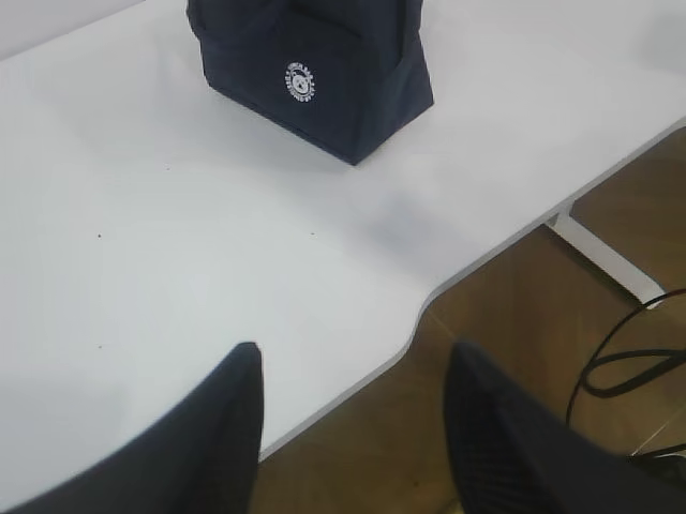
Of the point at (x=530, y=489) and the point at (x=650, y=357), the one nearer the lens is the point at (x=530, y=489).
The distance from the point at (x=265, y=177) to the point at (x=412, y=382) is 28.6 inches.
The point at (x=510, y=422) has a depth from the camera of 3.3 inches.
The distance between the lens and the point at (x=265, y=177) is 19.0 inches.
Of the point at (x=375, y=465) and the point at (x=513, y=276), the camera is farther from the point at (x=513, y=276).
